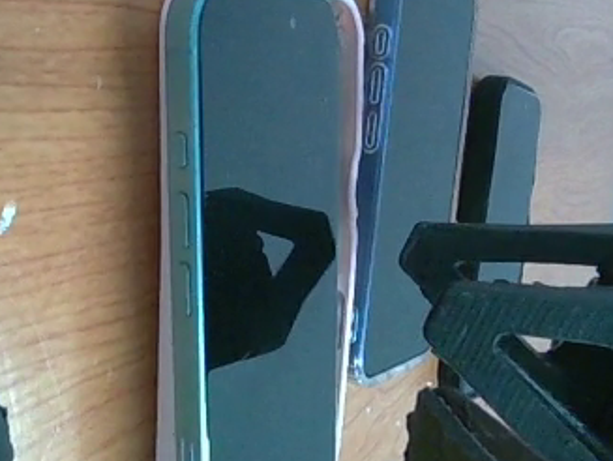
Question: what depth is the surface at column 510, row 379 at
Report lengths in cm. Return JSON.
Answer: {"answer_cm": 16.8}

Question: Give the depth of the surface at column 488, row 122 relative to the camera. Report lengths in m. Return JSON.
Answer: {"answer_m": 0.339}

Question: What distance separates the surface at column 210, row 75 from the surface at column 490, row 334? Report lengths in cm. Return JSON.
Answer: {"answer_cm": 8.2}

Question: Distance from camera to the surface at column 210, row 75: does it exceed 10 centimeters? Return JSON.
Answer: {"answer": true}

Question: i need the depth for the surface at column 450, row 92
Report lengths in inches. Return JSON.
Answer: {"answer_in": 11.3}

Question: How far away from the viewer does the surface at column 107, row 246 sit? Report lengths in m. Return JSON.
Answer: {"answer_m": 0.153}

